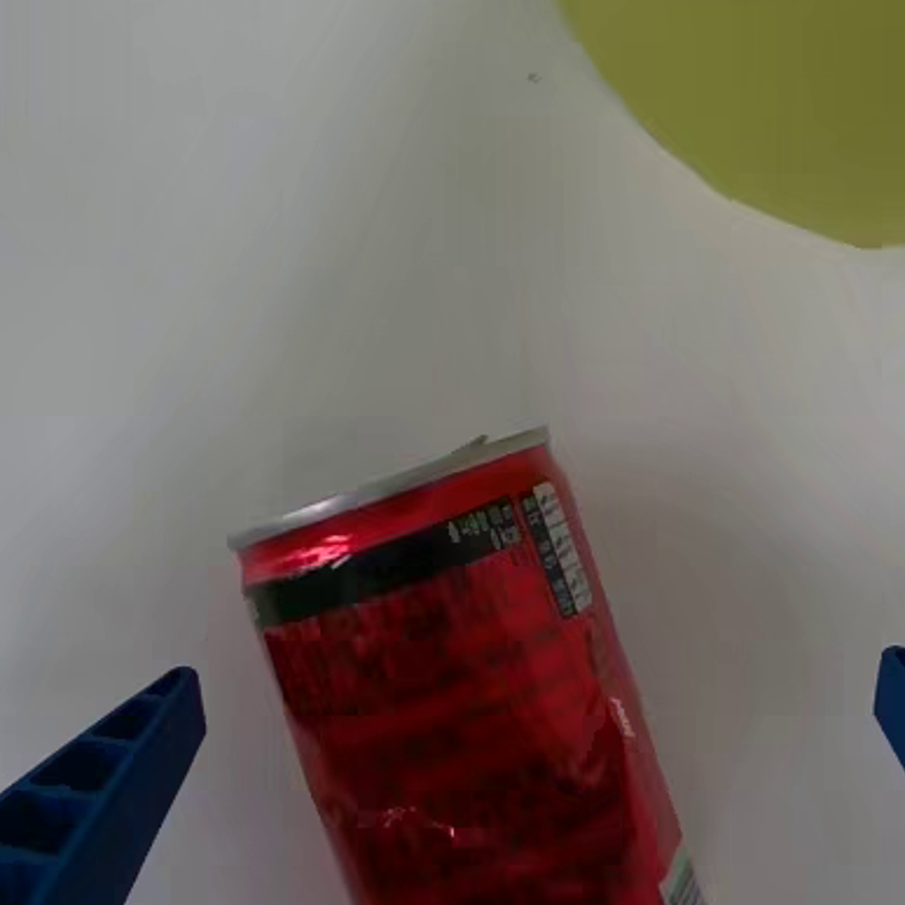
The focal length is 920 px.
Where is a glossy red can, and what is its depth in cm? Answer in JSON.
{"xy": [487, 791], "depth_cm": 12.0}
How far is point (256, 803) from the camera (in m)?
0.162
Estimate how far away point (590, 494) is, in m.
0.180
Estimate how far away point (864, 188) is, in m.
0.169
